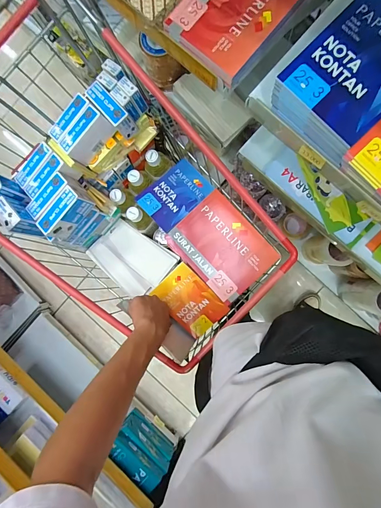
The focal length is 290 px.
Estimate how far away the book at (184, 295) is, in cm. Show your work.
Edge pixels: (165, 277), (213, 324)
Physical size ≈ 15.1 cm
Size in pixels = √((213 − 165)² + (324 − 277)²) = 67 px
Distance = focal length × physical size / size in pixels = 290 × 15.1 / 67 = 65.4 cm
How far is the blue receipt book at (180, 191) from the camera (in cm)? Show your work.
Edge pixels: (150, 217), (199, 172)
Physical size ≈ 15.4 cm
Size in pixels = √((199 − 150)² + (217 − 172)²) = 67 px
Distance = focal length × physical size / size in pixels = 290 × 15.4 / 67 = 66.7 cm
